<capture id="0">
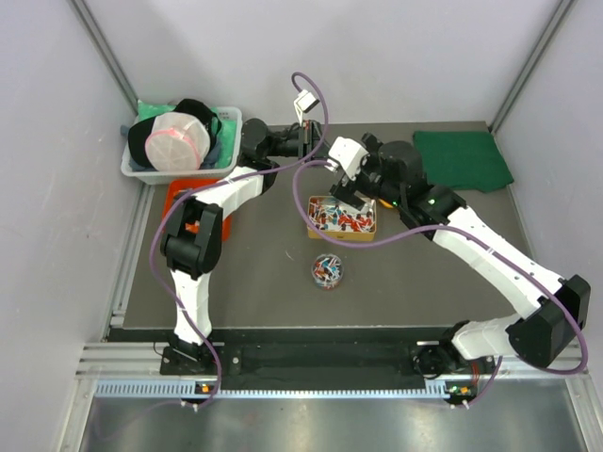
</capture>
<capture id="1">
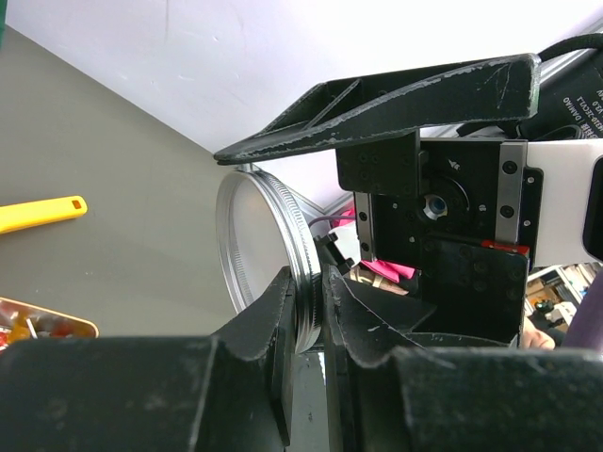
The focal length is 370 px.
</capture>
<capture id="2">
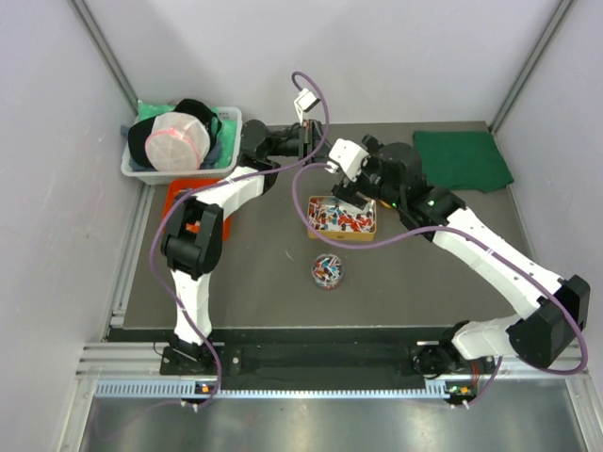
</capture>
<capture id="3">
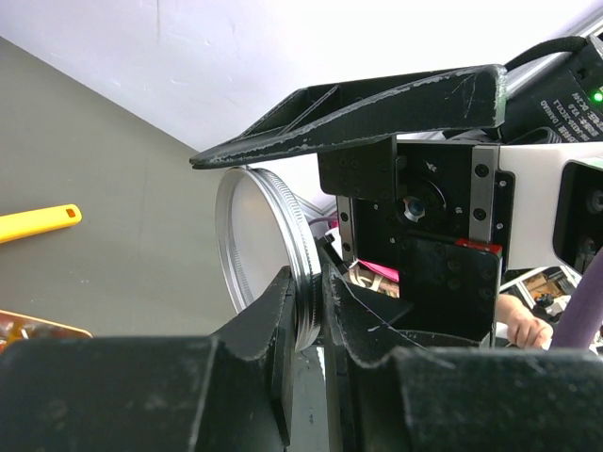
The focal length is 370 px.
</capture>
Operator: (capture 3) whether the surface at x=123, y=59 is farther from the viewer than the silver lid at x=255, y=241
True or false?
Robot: true
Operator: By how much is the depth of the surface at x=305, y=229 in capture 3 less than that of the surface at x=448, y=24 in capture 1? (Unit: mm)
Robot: 522 mm
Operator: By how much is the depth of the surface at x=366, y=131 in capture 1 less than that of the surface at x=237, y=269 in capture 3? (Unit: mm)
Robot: 50 mm
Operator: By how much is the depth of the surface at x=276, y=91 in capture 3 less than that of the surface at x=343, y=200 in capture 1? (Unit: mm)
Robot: 259 mm
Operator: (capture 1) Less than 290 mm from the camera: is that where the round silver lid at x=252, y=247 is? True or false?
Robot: true
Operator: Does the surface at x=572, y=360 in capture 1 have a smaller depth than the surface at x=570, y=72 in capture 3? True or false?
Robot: true
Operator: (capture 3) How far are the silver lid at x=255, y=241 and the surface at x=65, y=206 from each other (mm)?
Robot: approximately 332 mm
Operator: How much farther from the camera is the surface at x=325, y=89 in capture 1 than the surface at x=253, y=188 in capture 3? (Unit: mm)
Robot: 31 mm
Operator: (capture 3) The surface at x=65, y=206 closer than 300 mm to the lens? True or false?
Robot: false
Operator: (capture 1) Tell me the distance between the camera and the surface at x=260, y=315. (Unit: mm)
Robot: approximately 93 mm
